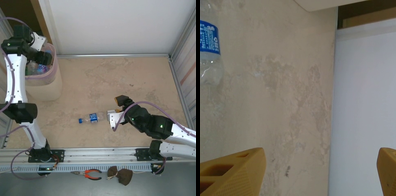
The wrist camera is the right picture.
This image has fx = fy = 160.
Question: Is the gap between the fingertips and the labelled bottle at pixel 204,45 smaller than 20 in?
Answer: yes

